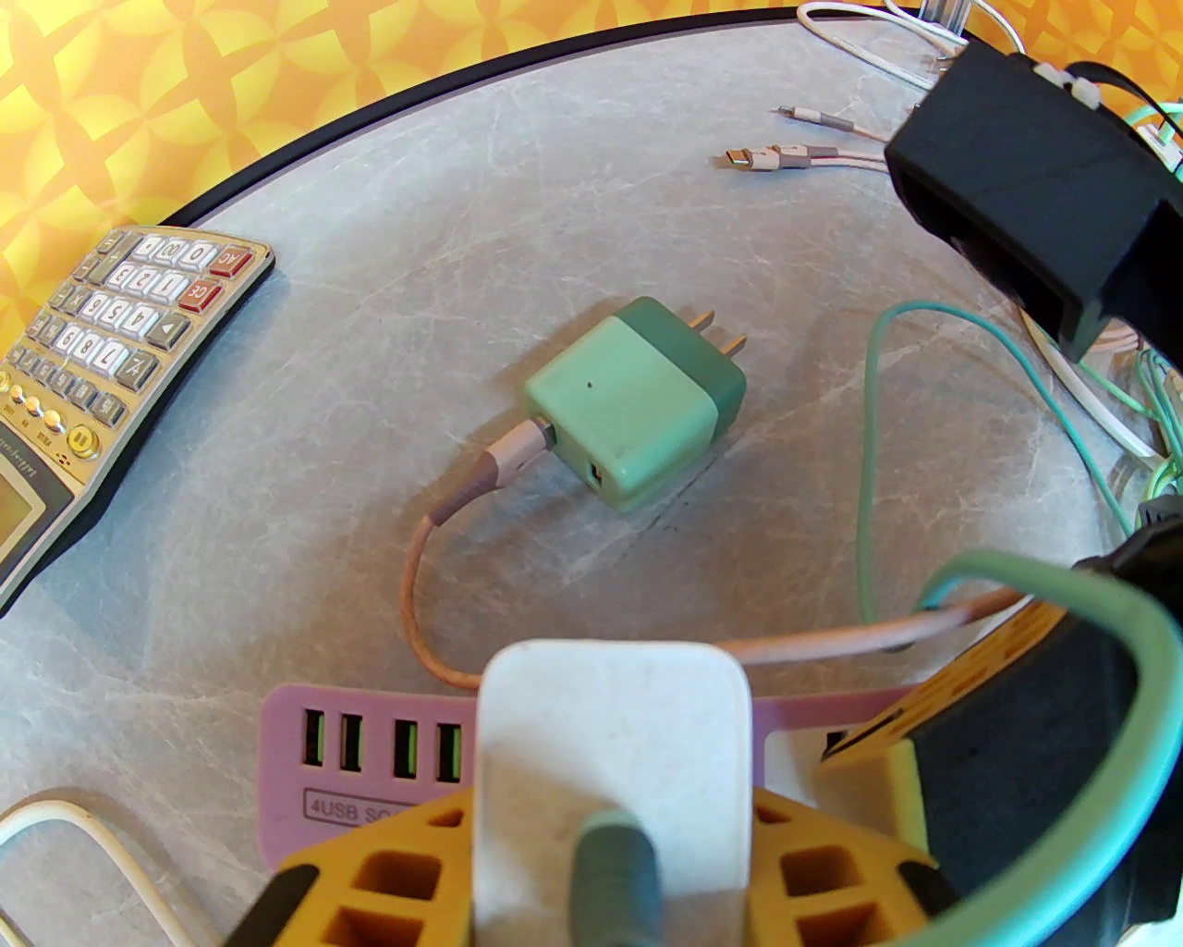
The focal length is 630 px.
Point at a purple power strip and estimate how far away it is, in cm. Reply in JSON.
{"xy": [310, 804], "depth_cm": 11.2}
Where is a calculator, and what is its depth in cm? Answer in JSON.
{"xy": [96, 366], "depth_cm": 16.9}
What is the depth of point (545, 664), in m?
0.068
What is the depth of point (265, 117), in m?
0.233
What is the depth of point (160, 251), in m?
0.199
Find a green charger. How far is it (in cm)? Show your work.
Position in the image: (642, 392)
Edge pixels: (565, 462), (702, 335)
Size in the image = sqrt((702 - 565)^2 + (462 - 335)^2) = 187 px
Physical size: about 5.0 cm
Distance from the camera = focal length * physical size / size in the image = 630 * 5.0 / 187 = 16.8 cm
